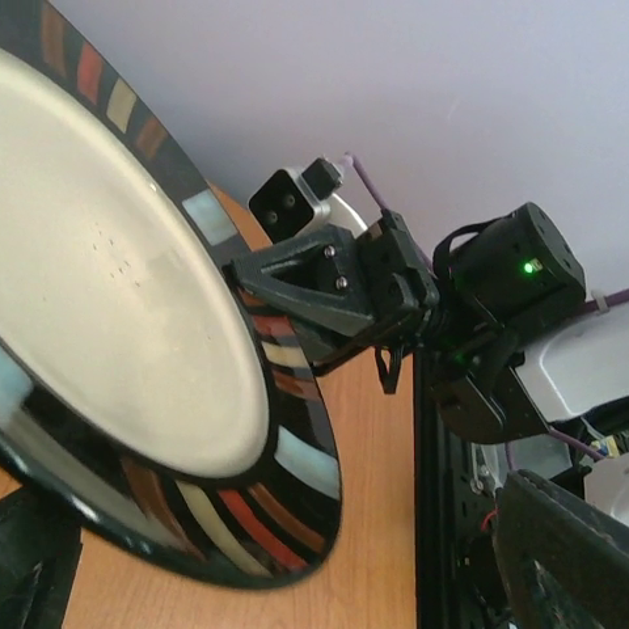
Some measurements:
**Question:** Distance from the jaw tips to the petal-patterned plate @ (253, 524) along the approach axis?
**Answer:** 1.2 in

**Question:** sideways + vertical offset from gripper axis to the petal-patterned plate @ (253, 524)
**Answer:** left by 0.3 in, down by 1.5 in

